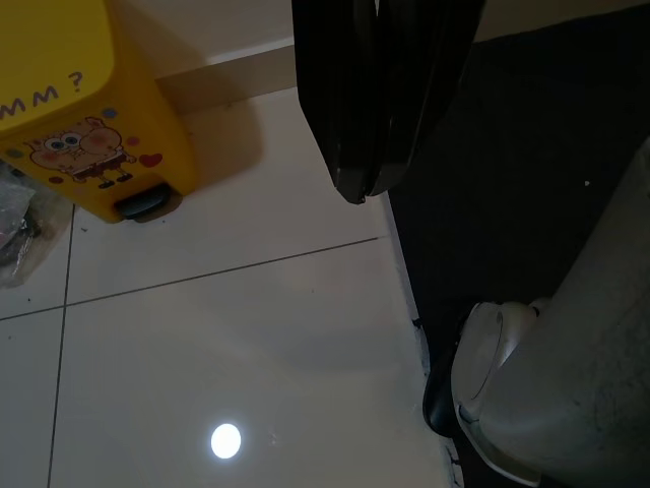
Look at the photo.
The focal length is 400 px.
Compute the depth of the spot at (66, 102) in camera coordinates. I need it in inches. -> approximately 16.8 inches
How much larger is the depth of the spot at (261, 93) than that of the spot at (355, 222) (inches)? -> approximately 4.3 inches
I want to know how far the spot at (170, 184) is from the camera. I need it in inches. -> approximately 25.7 inches
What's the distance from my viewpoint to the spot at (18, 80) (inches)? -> approximately 17.4 inches
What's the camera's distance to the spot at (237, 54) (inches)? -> approximately 26.3 inches
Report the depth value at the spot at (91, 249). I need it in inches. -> approximately 26.0 inches
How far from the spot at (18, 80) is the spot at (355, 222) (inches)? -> approximately 18.1 inches
